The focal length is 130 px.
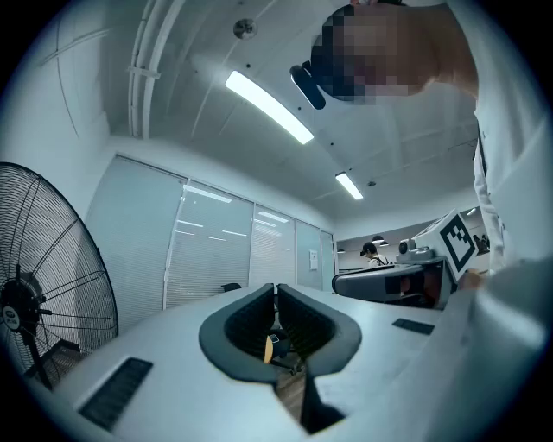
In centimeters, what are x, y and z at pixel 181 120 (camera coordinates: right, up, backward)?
(-156.0, 168.1, -154.5)

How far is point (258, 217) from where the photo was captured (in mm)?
2243

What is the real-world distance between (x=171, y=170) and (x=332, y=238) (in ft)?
14.237

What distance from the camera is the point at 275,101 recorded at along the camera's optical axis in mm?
1091

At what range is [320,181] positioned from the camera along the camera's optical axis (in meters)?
3.335

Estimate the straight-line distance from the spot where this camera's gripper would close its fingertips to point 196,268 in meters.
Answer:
1.721

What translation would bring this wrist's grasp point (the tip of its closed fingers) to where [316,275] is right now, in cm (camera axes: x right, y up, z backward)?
(98.5, -128.3, -289.6)

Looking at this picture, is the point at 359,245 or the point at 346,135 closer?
the point at 346,135

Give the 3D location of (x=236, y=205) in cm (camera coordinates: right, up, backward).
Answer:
(-62.9, 26.5, -199.1)

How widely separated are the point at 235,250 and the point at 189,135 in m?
1.988

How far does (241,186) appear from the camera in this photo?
2.144 m

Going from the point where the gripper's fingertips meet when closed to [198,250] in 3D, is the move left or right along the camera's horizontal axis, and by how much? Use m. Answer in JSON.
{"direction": "left", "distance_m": 0.990}

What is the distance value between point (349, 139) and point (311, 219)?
211.8 centimetres

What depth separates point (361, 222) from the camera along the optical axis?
12.402ft

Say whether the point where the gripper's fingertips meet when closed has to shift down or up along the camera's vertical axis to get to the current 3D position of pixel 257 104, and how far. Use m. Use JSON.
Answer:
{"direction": "up", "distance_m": 1.321}

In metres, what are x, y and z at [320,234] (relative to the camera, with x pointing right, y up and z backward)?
(1.225, -0.354, -3.536)

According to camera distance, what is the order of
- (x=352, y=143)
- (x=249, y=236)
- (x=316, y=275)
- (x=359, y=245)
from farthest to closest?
(x=359, y=245) > (x=316, y=275) > (x=352, y=143) > (x=249, y=236)

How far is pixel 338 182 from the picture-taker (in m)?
3.291

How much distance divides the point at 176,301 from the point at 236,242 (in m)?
1.103

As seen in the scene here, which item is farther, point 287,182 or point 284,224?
point 287,182

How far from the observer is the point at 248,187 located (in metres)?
2.242

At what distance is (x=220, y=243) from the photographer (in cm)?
169.5

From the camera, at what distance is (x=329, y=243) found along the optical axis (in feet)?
12.575

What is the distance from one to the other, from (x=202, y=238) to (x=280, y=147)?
226.1cm

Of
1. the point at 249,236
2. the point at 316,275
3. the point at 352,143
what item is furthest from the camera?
the point at 316,275

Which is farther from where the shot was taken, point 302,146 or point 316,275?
point 316,275

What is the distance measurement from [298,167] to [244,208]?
68.67 inches
